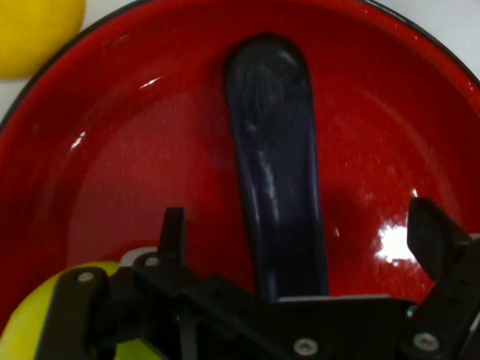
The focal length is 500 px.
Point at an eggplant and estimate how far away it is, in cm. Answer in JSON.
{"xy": [276, 169], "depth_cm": 21.1}
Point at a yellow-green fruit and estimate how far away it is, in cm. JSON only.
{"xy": [31, 327], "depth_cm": 16.3}
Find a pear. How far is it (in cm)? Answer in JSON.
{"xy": [9, 10], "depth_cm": 19.9}
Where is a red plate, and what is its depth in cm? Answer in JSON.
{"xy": [131, 169], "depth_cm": 23.9}
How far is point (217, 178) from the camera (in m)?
0.238
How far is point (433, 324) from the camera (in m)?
0.100
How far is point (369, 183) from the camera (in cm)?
23.3
